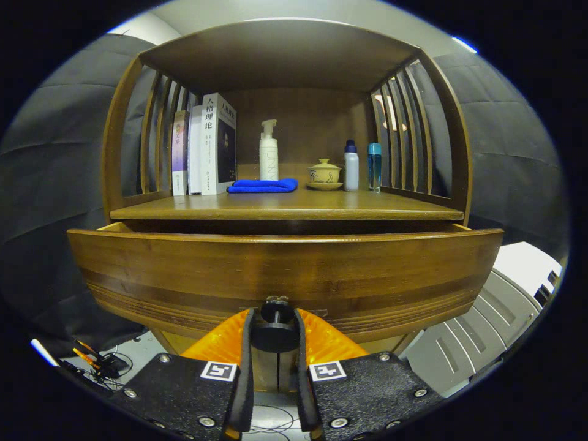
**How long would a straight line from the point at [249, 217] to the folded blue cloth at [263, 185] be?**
20.3 cm

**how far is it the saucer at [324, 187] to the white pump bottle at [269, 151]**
15.7 cm

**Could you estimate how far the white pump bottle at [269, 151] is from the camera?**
43.0 cm

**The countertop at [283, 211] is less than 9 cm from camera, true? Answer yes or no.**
no

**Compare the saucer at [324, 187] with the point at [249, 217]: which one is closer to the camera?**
the point at [249, 217]

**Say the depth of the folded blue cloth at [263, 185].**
40.6 cm

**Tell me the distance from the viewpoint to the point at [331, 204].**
25.6 cm

